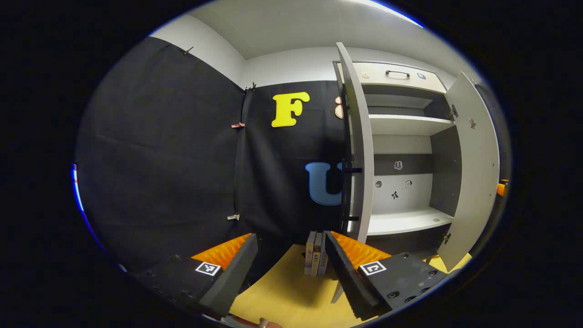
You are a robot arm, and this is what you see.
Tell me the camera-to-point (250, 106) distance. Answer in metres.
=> 1.055 metres
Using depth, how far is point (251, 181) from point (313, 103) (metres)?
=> 0.814 metres
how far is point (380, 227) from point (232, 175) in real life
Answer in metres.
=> 0.903 metres
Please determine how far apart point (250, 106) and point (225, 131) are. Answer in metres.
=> 0.359 metres
